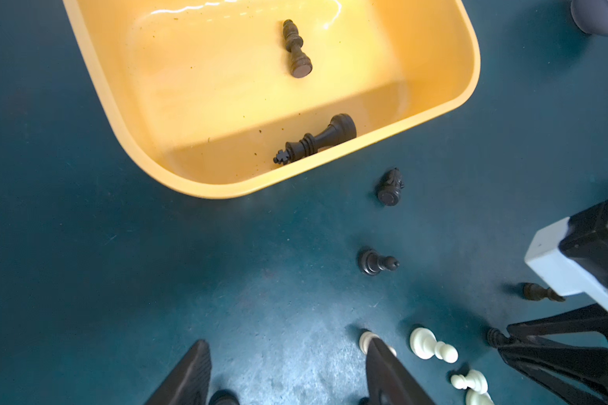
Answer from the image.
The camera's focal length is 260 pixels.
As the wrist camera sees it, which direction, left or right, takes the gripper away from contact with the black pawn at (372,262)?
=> left
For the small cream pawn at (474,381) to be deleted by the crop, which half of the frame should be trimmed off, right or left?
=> right
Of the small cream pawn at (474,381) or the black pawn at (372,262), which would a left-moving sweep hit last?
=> the black pawn
